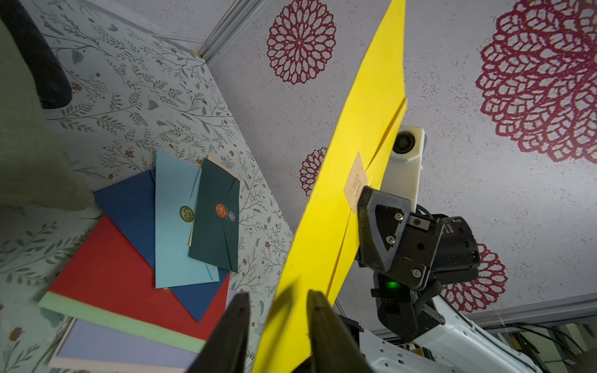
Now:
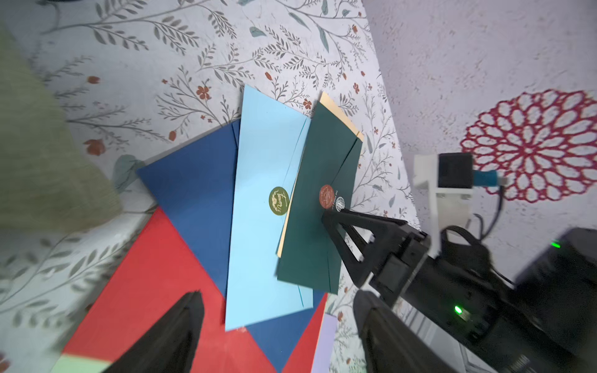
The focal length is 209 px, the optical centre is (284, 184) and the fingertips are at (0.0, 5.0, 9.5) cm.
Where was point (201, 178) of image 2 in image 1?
[131, 200]
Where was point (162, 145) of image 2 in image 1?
[104, 181]
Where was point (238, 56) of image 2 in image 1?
[150, 135]
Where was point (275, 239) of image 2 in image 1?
[186, 236]
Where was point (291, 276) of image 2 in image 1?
[200, 257]
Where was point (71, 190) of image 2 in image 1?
[78, 186]
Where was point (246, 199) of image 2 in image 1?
[163, 212]
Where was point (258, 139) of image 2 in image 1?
[168, 179]
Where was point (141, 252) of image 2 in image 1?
[93, 242]
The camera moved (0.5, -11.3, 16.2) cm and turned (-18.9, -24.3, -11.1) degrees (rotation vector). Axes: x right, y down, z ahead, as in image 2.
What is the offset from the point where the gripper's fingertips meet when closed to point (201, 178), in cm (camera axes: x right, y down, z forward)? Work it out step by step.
Same point in image 1: (131, 200)
Lens distortion: small
Without the rotation = (131, 200) rotated by (18.9, 24.3, 11.1) degrees = (242, 114)
Disparity in y = 114 − 178 = -64 px
Pixels from centre = 114 − 184 = -70 px
Depth = (focal length × move down − pixels from centre × move ahead) / disparity = (209 × (-11.3) − (-70) × 16.2) / (-64) = (-2361.7 − (-1134)) / (-64) = -1227.7 / (-64) = 19.2 cm
Right of the camera = (x − centre x) × depth / focal length = (201 − 284) × 19.2 / 209 = -7.6 cm
Down from the camera = (y − centre y) × depth / focal length = (178 − 184) × 19.2 / 209 = -0.6 cm
From the fingertips = (right, down, depth) − fingertips = (-7.6, -0.6, 19.2) − (0.0, 5.0, 9.5) = (-7.6, -5.6, 9.7) cm
Between the fingers? no
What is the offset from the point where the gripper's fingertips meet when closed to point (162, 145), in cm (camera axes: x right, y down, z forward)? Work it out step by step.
Same point in image 1: (104, 181)
Lens distortion: small
Without the rotation = (104, 181) rotated by (18.9, 24.3, 11.1) degrees = (224, 95)
Disparity in x = 224 − 162 = 62 px
Pixels from centre = 224 − 284 = -60 px
Depth = (focal length × move right − pixels from centre × move ahead) / disparity = (209 × 0.5 − (-60) × 16.2) / 62 = (104.5 − (-972)) / 62 = 1076.5 / 62 = 17.4 cm
Right of the camera ≈ -10.1 cm
Down from the camera ≈ -3.1 cm
From the fingertips = (right, down, depth) − fingertips = (-10.1, -3.1, 17.4) − (0.0, 5.0, 9.5) = (-10.1, -8.1, 7.9) cm
Between the fingers? no
